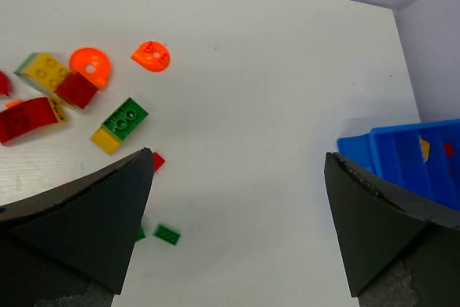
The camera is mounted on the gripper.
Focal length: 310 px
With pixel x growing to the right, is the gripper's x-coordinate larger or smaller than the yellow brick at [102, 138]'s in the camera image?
Larger.

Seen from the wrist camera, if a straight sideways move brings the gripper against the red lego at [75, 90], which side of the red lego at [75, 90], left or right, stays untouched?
Left.

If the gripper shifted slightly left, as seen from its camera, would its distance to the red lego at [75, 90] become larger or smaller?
Smaller.

